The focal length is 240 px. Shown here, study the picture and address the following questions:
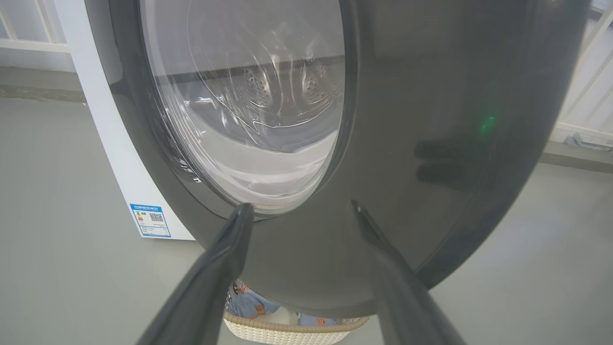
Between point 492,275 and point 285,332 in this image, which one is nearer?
point 285,332

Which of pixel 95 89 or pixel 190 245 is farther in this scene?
pixel 190 245

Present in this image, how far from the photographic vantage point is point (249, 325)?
0.347 m

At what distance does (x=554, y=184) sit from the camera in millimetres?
1099

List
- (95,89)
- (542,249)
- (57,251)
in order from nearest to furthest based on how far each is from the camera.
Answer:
(95,89) → (57,251) → (542,249)

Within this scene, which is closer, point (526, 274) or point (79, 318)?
point (79, 318)

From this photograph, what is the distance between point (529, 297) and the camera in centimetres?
59.5

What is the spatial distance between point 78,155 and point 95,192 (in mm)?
231

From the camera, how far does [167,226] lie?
20.97 inches

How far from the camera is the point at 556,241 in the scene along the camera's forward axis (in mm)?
782

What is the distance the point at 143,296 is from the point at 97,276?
0.383ft

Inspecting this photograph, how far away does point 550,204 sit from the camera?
37.68 inches

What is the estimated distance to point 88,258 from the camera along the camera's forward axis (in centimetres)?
51.4

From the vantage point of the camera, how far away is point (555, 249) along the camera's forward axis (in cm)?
75.0

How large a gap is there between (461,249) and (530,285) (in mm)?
808

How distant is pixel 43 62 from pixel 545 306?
1.972 m

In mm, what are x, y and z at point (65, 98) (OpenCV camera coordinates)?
(-1005, -288, 950)

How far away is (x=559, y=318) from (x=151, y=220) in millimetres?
1018

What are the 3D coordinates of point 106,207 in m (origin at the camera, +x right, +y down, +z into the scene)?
(-0.542, 0.110, 0.631)

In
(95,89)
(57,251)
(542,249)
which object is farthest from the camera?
(542,249)

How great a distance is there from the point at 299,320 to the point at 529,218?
0.963 m

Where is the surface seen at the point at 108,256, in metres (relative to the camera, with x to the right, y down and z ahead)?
(-0.449, 0.202, 0.526)

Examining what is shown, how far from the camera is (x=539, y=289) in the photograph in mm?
618
